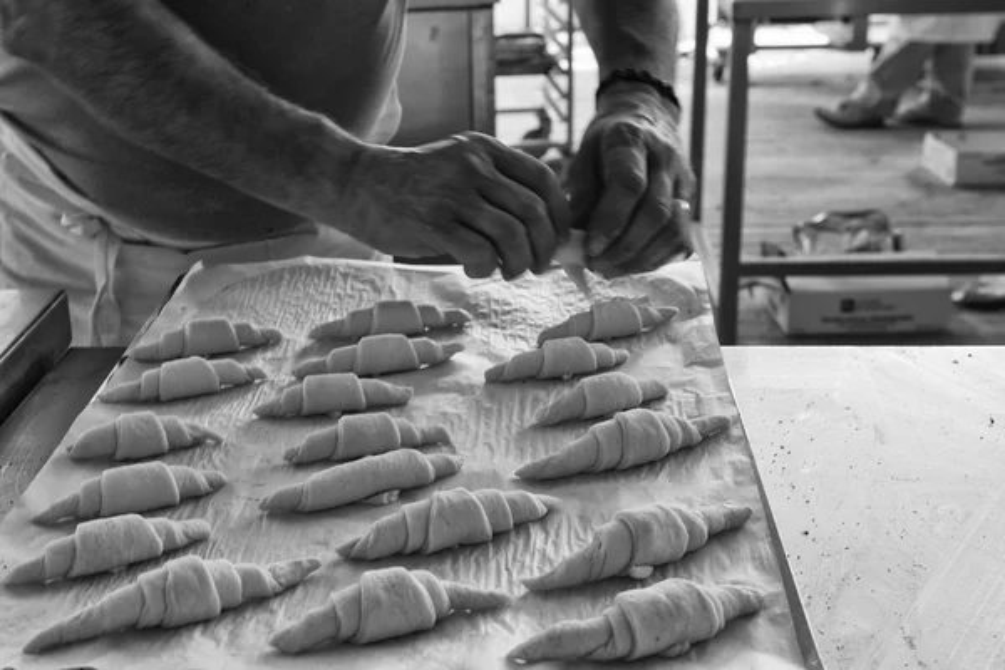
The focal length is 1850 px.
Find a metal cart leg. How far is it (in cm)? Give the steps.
Pixel: (734, 181)
Edges: (727, 342), (741, 24)
Apparent size = √((741 − 727)² + (342 − 24)²) = 318 px
Real size ≈ 61.5 cm
Depth = focal length × real size ÷ apparent size = 1850 × 61.5 ÷ 318 = 357.8 cm
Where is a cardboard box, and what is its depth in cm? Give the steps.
Pixel: (861, 305)
Edges: (769, 307), (952, 304)
Apparent size = √((952 − 769)² + (307 − 304)²) = 183 px
Real size ≈ 38.8 cm
Depth = focal length × real size ÷ apparent size = 1850 × 38.8 ÷ 183 = 392.2 cm
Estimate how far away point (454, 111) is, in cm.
336.7
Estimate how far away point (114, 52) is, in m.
2.024
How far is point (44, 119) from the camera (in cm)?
226.9
